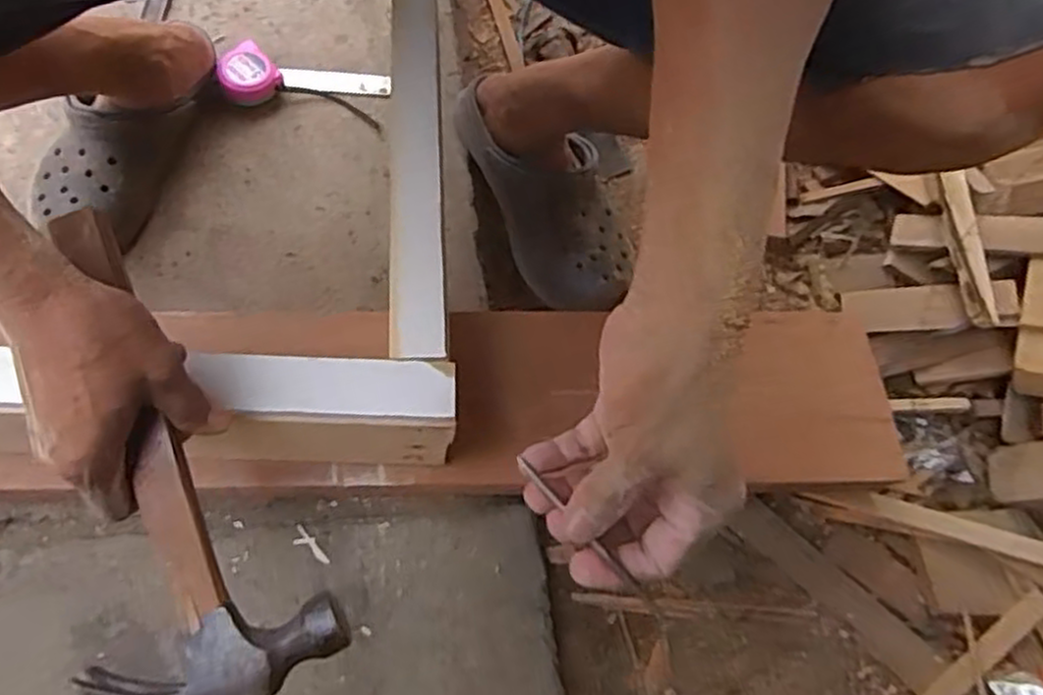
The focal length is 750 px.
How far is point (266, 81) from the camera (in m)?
0.819
